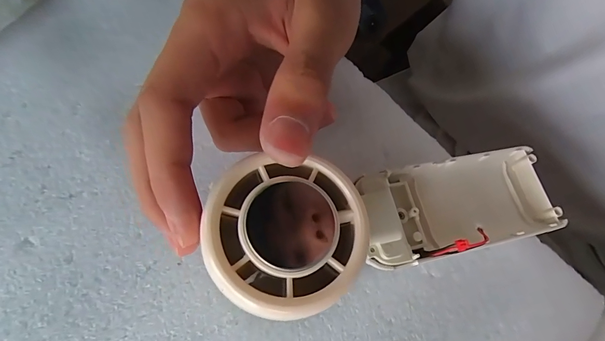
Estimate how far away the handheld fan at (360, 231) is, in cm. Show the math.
Opposite edges: (200, 234), (566, 224)
True span ≈ 15.0 cm
Apparent span = sqrt((566 - 200)^2 + (234 - 224)^2) = 366 px
Focal length ≈ 350 px
Distance from the camera = focal length * true span / apparent span = 350 * 15.0 / 366 = 14.3 cm
